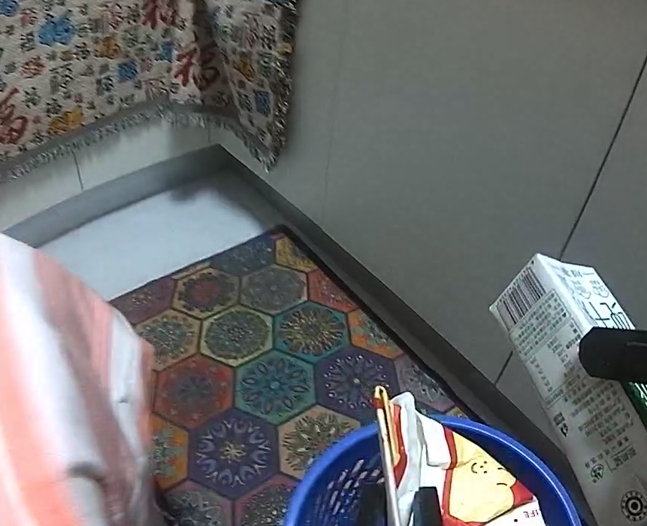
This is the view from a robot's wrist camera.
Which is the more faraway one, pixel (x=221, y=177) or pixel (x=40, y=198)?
Pixel (x=221, y=177).
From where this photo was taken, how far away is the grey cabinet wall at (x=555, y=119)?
About 39.6 cm.
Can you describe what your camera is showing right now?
I see a blue plastic basket holding a red, white and yellow packet above a colorful patterned floor mat, with a printed carton on the right, a pink and white striped cloth on the left, a patterned fabric with a fringe at the top left, and grey panels behind.
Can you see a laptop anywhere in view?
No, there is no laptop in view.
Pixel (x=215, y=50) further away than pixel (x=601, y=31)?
Yes.
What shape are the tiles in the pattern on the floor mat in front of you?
The pattern is made of hexagons.
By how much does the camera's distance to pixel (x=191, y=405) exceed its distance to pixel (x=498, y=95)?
About 22.0 cm.
